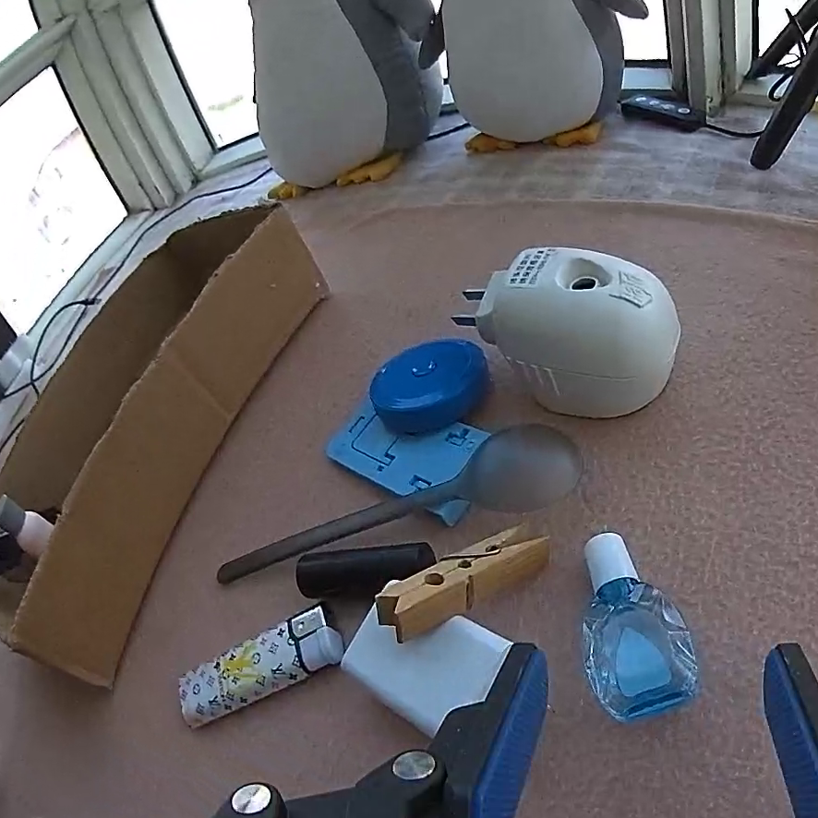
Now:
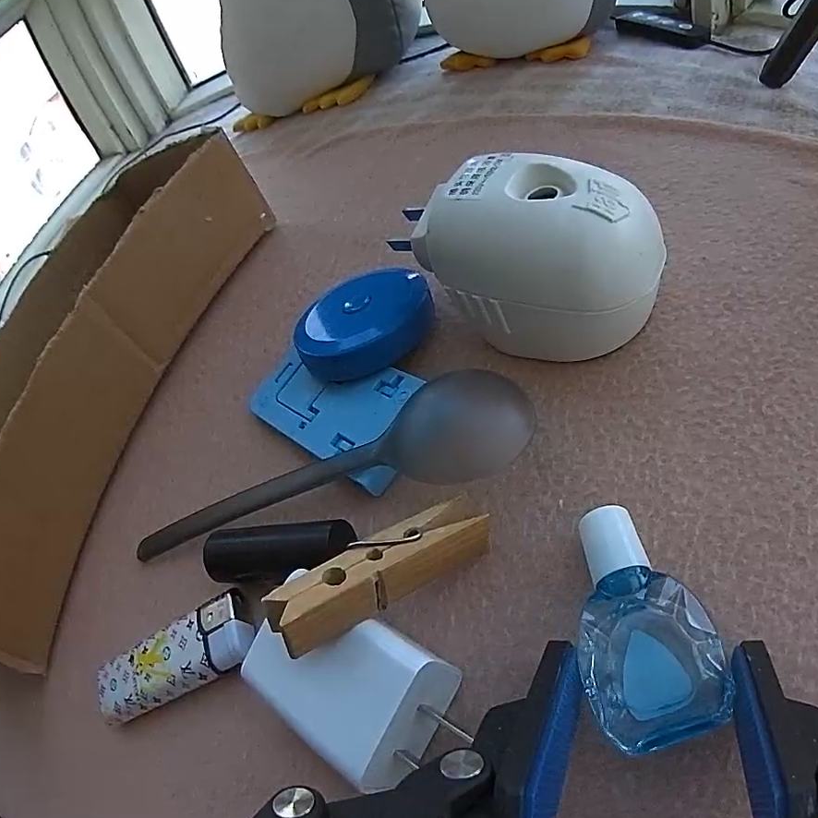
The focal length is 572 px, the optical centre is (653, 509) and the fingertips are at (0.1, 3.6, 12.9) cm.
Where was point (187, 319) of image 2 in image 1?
[254, 374]
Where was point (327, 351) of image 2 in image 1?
[402, 407]
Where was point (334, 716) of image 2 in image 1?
[430, 693]
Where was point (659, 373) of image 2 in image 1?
[677, 425]
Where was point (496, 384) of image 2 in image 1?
[549, 435]
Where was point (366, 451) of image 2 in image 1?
[443, 488]
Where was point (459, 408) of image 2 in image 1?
[521, 454]
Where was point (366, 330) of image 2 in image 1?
[435, 391]
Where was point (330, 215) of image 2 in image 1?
[383, 287]
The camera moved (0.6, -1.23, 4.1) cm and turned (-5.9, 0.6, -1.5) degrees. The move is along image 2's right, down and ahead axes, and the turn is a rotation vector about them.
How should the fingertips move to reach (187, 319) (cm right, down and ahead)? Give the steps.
In image 1: (254, 374)
Lens distortion: too large to triangulate
Depth ≈ 18.4 cm
Right of the camera ≈ -21.2 cm
Down from the camera ≈ -8.7 cm
From the fingertips = (right, down, depth) − fingertips = (-21.2, -8.7, 18.4) − (0.1, 3.6, 12.9) = (-21.3, -12.3, 5.5) cm
Is that point where the fingertips would close? no
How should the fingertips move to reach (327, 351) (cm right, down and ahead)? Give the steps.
In image 1: (402, 407)
Lens distortion: too large to triangulate
Depth ≈ 15.0 cm
Right of the camera ≈ -10.0 cm
Down from the camera ≈ -4.9 cm
From the fingertips = (right, down, depth) − fingertips = (-10.0, -4.9, 15.0) − (0.1, 3.6, 12.9) = (-10.1, -8.5, 2.1) cm
Is that point where the fingertips would close? no
